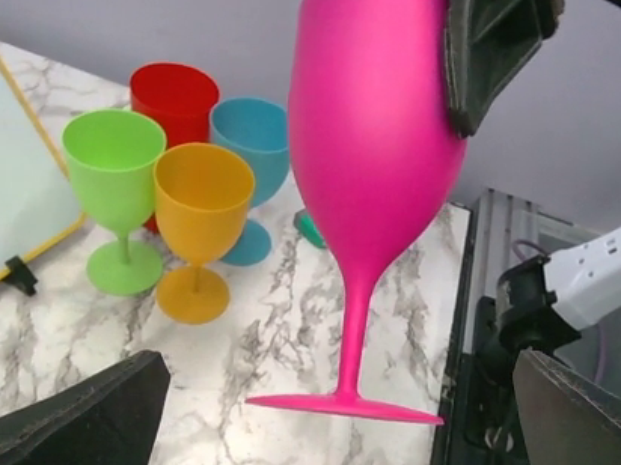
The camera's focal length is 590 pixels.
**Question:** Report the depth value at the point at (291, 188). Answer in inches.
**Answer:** 30.6 in.

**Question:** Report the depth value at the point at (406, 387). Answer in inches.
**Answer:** 23.7 in.

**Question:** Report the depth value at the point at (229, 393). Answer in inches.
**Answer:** 22.1 in.

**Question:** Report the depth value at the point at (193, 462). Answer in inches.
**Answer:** 20.0 in.

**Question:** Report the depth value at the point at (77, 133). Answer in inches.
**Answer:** 21.0 in.

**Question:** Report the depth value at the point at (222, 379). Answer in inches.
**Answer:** 22.4 in.

